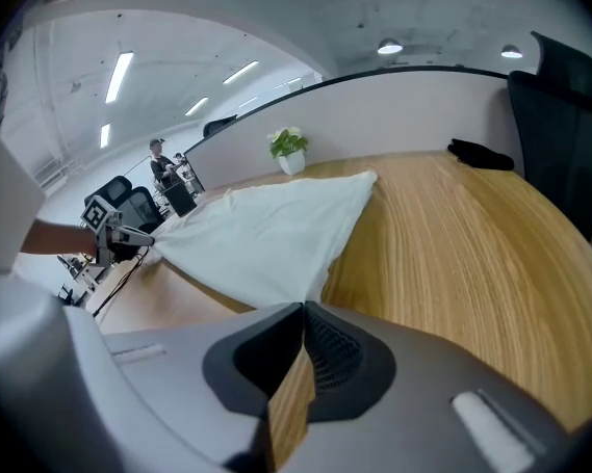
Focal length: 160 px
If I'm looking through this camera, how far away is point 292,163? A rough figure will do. approximately 18 in
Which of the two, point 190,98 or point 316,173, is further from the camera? point 190,98
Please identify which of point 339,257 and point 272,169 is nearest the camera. point 339,257
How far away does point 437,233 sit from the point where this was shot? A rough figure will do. approximately 6 in
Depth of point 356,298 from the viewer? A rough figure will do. approximately 5 in
